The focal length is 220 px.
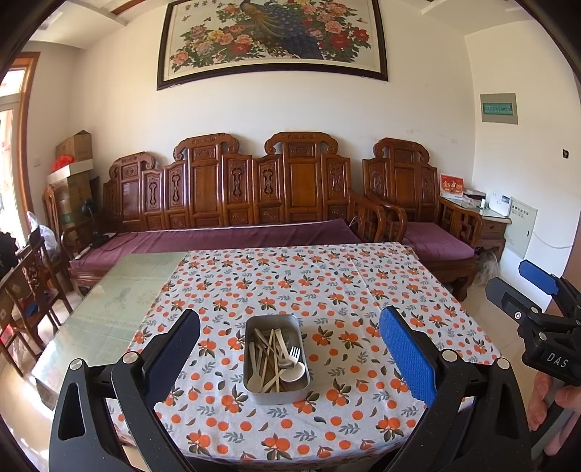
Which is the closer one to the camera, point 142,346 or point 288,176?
point 142,346

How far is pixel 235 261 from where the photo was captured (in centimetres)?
85.5

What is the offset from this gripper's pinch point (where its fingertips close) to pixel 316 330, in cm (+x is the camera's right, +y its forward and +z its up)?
(6.6, 40.5, -17.7)

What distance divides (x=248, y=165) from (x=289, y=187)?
33.4 centimetres

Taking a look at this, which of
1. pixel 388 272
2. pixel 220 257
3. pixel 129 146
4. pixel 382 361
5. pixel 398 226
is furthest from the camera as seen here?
pixel 129 146

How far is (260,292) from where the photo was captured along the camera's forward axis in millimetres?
684

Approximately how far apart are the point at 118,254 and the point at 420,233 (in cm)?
201.7

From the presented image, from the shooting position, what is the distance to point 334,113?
1412 mm

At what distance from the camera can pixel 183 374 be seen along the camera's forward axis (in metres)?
0.397

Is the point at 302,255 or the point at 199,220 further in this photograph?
the point at 199,220

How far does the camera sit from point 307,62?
1217 millimetres

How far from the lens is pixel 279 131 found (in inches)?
57.42

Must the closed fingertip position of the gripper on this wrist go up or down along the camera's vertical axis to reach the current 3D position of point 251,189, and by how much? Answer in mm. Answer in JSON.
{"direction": "up", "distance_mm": 439}

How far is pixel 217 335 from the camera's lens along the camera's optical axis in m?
0.515

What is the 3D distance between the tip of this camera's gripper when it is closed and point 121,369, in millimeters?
98

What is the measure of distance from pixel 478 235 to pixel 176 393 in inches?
68.59

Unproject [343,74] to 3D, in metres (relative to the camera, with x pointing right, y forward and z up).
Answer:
(0.400, 1.275, 1.292)

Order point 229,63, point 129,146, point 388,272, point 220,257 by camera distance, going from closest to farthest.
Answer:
point 388,272 < point 220,257 < point 229,63 < point 129,146

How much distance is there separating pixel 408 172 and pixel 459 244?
2.307ft

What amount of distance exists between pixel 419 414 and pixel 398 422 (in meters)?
0.049

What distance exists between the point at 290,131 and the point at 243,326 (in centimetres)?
135.6

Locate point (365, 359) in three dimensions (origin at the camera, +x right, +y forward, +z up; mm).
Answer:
(172, 442, -255)

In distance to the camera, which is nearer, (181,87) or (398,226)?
(398,226)

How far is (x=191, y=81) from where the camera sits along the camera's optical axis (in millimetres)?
1236

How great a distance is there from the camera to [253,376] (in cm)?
40.5

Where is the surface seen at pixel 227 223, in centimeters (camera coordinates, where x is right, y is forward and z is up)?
(-44.9, 156.6, 16.7)

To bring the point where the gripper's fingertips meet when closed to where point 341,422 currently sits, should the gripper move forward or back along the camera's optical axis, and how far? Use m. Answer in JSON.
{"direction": "forward", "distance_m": 0.178}
